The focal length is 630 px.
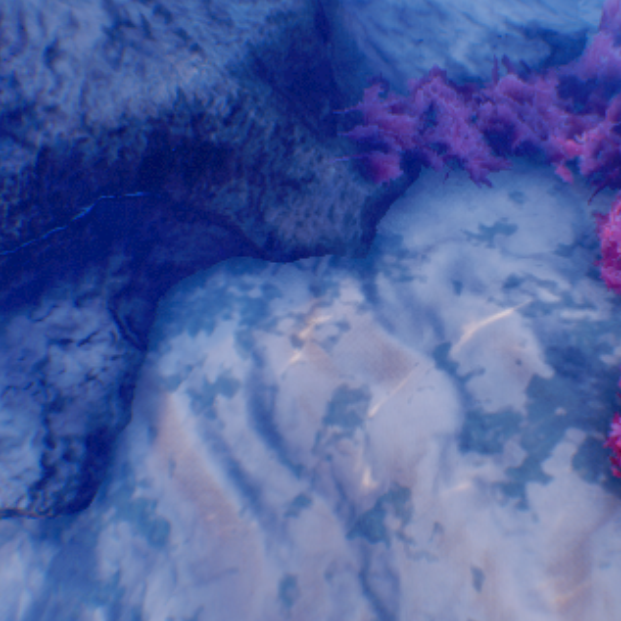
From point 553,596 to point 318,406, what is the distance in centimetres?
209

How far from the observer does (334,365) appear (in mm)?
4815

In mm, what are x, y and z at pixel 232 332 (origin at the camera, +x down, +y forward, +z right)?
(166, 5365, -594)

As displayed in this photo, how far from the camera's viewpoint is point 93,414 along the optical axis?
5.41 meters

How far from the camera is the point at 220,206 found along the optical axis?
5229 millimetres

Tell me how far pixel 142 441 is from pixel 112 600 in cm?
112

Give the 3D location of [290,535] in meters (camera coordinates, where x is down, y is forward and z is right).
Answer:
(1.48, 4.30, -0.09)

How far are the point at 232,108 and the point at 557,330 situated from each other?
9.14 ft

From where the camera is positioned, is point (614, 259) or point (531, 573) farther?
point (614, 259)

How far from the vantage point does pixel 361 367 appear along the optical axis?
15.5ft

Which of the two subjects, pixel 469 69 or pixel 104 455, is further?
pixel 469 69

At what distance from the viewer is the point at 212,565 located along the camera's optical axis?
178 inches

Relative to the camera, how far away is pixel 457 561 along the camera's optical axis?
3.59 m

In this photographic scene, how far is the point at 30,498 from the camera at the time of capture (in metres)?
5.15

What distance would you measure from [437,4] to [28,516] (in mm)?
6290

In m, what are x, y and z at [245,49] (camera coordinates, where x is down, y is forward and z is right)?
(-1.83, 4.47, -0.42)

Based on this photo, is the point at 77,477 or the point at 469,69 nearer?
the point at 77,477

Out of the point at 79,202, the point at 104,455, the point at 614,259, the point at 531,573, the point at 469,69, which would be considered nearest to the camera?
the point at 531,573

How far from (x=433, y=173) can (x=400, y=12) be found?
90.9 inches

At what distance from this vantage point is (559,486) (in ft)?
11.5

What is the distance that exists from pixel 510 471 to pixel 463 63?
4401 mm

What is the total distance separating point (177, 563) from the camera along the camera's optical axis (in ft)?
15.3

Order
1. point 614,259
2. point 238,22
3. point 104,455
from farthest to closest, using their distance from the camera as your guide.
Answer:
point 104,455
point 238,22
point 614,259
